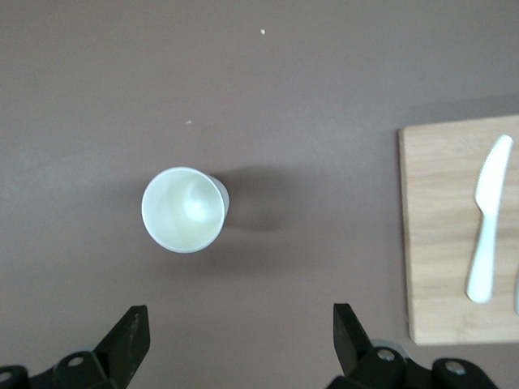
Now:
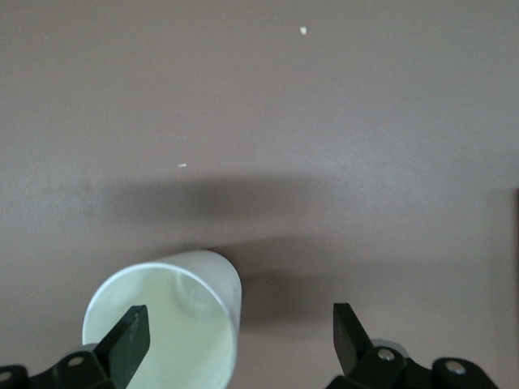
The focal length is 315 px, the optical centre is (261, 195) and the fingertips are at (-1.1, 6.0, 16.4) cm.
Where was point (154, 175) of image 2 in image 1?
[170, 129]
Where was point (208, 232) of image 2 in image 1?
[206, 164]
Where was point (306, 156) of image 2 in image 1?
[267, 113]
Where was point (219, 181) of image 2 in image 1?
[212, 131]
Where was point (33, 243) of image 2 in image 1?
[92, 177]
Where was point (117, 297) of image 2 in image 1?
[155, 200]
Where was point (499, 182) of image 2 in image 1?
[387, 126]
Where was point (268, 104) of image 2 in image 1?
[242, 80]
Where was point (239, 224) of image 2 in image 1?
[226, 158]
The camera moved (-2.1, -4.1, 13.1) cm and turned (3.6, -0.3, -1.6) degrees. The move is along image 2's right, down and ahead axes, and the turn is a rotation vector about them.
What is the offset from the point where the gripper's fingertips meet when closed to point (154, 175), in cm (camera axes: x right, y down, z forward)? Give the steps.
Match in image 1: (170, 129)
Lens distortion: small
Corrected for the turn = (170, 129) rotated by (-3.6, 0.3, 1.6) degrees = (174, 147)
Shift in y = 147 - 175 = -28 px
Pixels from centre = 147 - 195 = -48 px
Depth = (focal length * move down - pixels from centre * move ahead) / shift = (315 * (-4.1) - (-48) * 13.1) / (-28) = (-1291.5 - (-628.8)) / (-28) = -662.7 / (-28) = 23.7 cm
Right of the camera = (x - centre x) * depth / focal length = (154 - 261) * 23.7 / 315 = -8.1 cm
Down from the camera = (y - centre y) * depth / focal length = (175 - 195) * 23.7 / 315 = -1.5 cm
Offset = (right, down, depth) - fingertips = (-8.1, -1.5, 23.7) - (-1.1, 6.0, 16.4) = (-7.0, -7.5, 7.3) cm
Is that point where the fingertips would close? no
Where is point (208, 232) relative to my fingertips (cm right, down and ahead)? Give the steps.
Match in image 1: (206, 164)
Lens distortion: small
Corrected for the turn = (206, 164) rotated by (-3.6, 0.3, 1.6) degrees = (209, 182)
Shift in y = 182 - 232 = -50 px
Pixels from centre = 182 - 195 = -13 px
Depth = (focal length * move down - pixels from centre * move ahead) / shift = (315 * (-4.1) - (-13) * 13.1) / (-50) = (-1291.5 - (-170.3)) / (-50) = -1121.2 / (-50) = 22.4 cm
Right of the camera = (x - centre x) * depth / focal length = (208 - 261) * 22.4 / 315 = -3.8 cm
Down from the camera = (y - centre y) * depth / focal length = (232 - 195) * 22.4 / 315 = 2.6 cm
Offset = (right, down, depth) - fingertips = (-3.8, 2.6, 22.4) - (-1.1, 6.0, 16.4) = (-2.7, -3.4, 6.0) cm
Is that point where the fingertips would close? no
